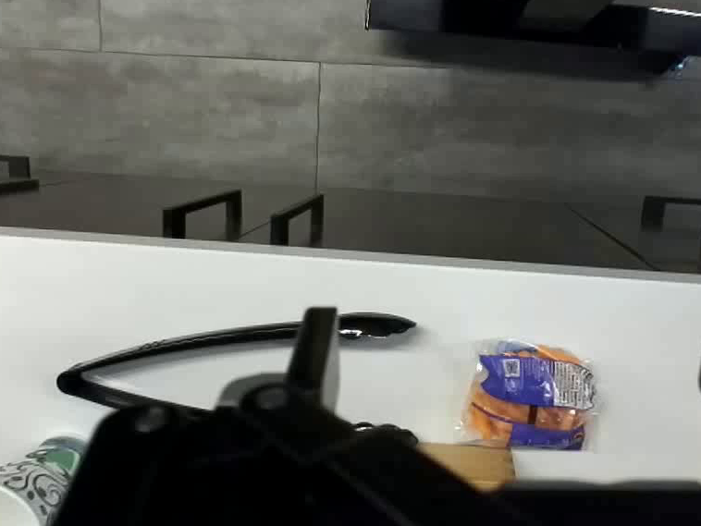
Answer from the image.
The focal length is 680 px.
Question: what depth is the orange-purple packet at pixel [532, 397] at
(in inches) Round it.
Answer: approx. 21 inches

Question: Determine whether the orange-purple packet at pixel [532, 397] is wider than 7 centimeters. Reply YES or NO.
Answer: YES

